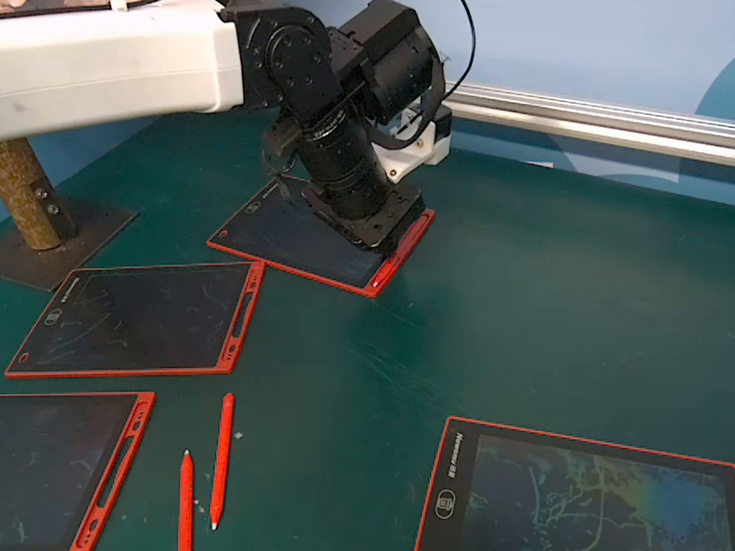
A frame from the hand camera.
**Question:** Guess how far the spot at 165,301 is from the lens.
**Answer:** 62.0 cm

**Question:** Guess how far the spot at 705,367 is from the lens.
**Answer:** 47.4 cm

**Question:** Guess how far the spot at 134,250 is from the lens.
**Answer:** 69.8 cm

**Question:** Guess how far the spot at 110,71 is from the lens.
**Answer:** 34.2 cm

**Question:** Guess how far the spot at 221,429 is from the lens.
**Answer:** 48.4 cm

**Question:** Guess how far the spot at 725,535 is from the lens.
**Answer:** 36.9 cm

**Question:** Is the spot at 643,240 at less than 130 cm from the camera? Reply YES or NO.
**Answer:** YES

**Question:** Can you estimate how far the spot at 134,250 is from the spot at 643,240?
**Answer:** 57.1 cm

